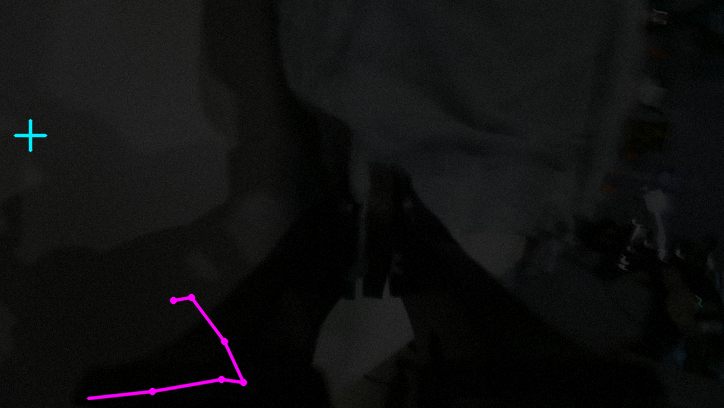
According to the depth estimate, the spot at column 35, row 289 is 9.2 cm from the camera.
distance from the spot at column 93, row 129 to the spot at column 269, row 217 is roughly 6.4 cm
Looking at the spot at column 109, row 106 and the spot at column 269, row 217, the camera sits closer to the spot at column 109, row 106.
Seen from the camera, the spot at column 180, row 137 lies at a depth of 10.6 cm.
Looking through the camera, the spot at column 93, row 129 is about 9.2 cm away.
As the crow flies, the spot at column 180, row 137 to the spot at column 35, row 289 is 6.3 cm.
